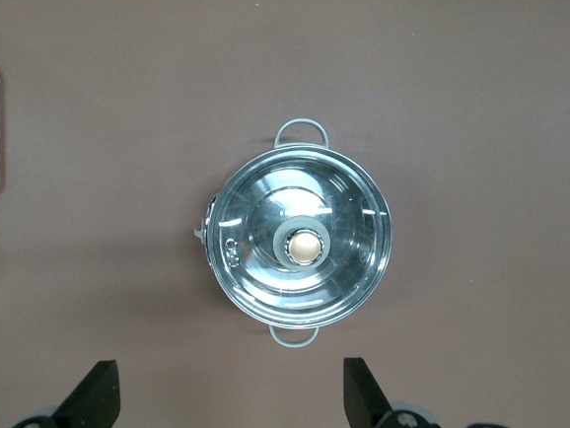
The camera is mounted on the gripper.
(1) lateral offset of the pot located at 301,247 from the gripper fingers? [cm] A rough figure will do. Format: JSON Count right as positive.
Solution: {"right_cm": 6}
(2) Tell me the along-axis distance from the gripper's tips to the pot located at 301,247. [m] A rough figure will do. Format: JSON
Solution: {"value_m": 0.28}
